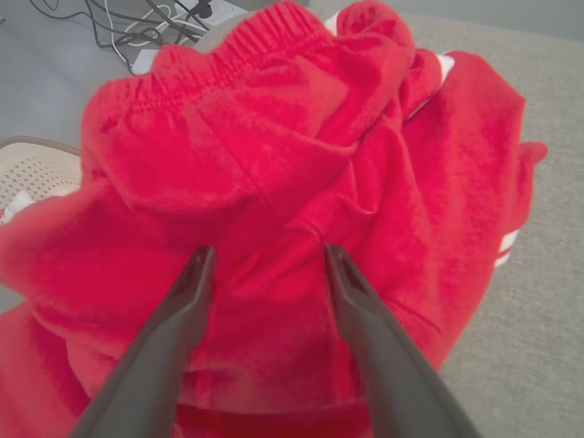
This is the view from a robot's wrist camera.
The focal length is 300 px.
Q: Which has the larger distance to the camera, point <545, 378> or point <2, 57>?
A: point <2, 57>
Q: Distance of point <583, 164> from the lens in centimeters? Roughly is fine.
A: 17 centimeters
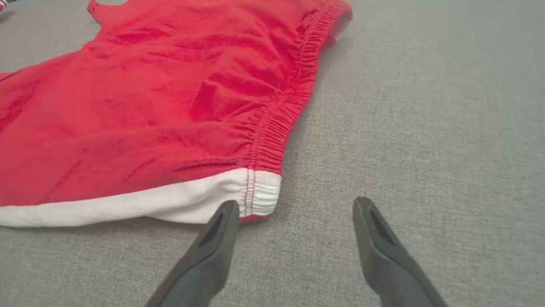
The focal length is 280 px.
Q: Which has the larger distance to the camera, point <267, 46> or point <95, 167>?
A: point <267, 46>
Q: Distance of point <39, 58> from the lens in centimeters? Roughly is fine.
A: 31 centimeters
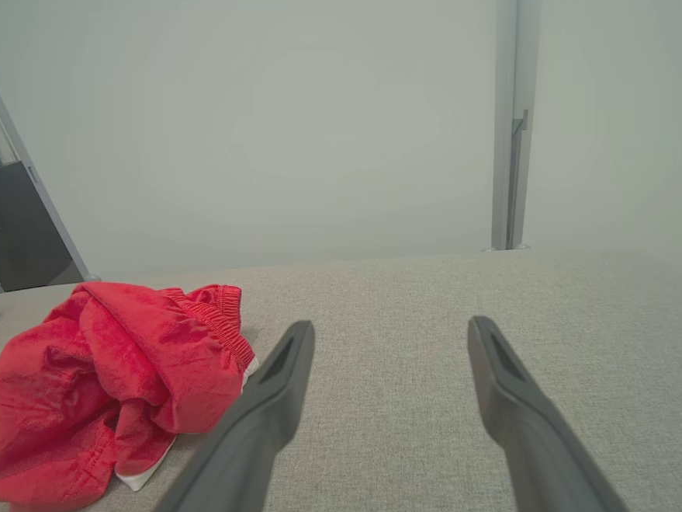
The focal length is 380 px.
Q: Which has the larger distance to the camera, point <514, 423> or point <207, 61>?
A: point <207, 61>
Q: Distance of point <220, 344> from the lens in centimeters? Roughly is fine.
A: 28 centimeters
